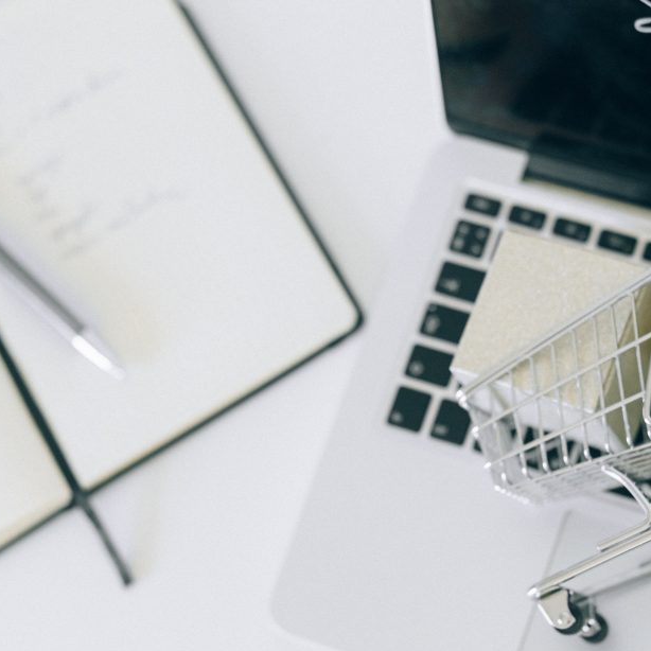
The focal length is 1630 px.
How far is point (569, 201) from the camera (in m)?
0.443
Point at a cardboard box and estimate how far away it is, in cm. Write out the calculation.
Pixel: (568, 357)
Endpoints: (504, 235), (621, 449)
Apparent span = √((621 - 504)² + (449 - 235)²) = 244 px
Actual span ≈ 5.7 cm
Depth = focal length × actual span / apparent span = 1630 × 5.7 / 244 = 38.1 cm
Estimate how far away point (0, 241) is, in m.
0.475
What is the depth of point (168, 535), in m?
0.473
